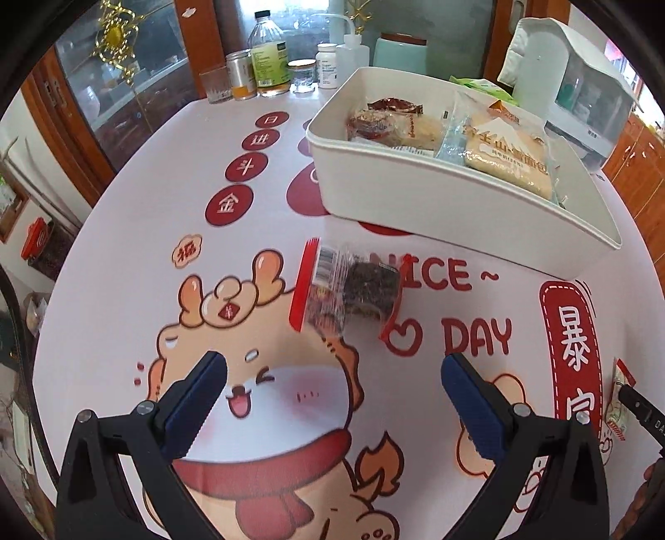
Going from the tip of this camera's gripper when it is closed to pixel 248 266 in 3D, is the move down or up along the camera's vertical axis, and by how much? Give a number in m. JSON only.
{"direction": "up", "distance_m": 0.048}

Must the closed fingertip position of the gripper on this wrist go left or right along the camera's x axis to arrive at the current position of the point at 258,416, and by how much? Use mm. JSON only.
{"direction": "left", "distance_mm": 50}

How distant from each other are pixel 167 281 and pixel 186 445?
0.189 meters

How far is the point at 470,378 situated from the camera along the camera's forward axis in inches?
3.26

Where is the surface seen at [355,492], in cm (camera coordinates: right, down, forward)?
(1.7, 14.2, 12.8)

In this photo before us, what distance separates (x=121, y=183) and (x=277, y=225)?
34.1cm

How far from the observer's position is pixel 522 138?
194 mm

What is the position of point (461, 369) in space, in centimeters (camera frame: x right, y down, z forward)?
(5.3, 3.6, 8.9)

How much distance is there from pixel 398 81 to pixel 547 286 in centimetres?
32.4

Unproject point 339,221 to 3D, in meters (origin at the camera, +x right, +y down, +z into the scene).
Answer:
(0.009, -0.056, 0.233)

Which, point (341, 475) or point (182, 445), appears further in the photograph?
point (341, 475)

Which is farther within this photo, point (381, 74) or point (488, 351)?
point (381, 74)

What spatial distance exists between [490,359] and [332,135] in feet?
0.787

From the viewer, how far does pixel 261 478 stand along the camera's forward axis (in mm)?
133

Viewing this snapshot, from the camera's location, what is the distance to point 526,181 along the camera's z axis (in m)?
0.186

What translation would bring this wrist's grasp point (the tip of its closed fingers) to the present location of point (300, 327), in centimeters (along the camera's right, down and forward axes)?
(-2.0, -0.4, 3.7)

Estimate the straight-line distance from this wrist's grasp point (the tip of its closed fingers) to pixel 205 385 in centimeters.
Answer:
6.6

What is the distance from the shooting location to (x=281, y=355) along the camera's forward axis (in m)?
0.177

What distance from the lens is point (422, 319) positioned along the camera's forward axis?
0.612 feet

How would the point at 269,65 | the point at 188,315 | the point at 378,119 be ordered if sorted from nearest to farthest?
the point at 188,315 < the point at 378,119 < the point at 269,65

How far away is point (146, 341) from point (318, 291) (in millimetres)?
163

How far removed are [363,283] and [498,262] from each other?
0.141m

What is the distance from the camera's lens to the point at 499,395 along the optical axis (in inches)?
2.74

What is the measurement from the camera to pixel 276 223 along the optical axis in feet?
0.774

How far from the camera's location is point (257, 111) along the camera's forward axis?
37.2 cm

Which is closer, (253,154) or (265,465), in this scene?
(265,465)

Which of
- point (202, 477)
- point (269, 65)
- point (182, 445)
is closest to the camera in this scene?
point (182, 445)
